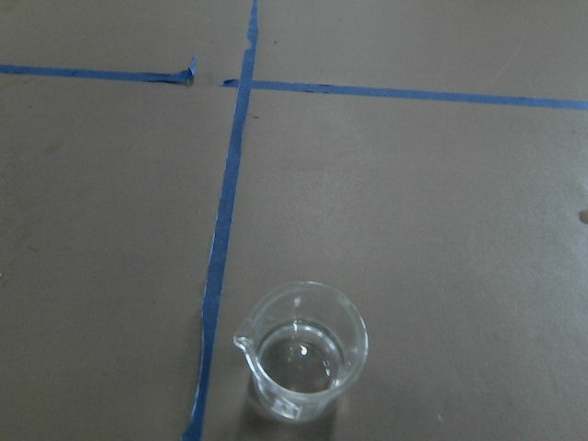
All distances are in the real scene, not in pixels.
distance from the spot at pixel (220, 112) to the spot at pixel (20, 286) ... 0.176 m
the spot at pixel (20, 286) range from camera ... 0.240 m
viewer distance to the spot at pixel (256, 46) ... 0.372 m
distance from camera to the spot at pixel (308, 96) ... 0.340 m
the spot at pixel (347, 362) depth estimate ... 0.228 m
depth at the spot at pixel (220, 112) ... 0.324 m
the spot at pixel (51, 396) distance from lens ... 0.210 m
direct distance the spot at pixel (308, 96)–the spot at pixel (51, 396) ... 0.262 m
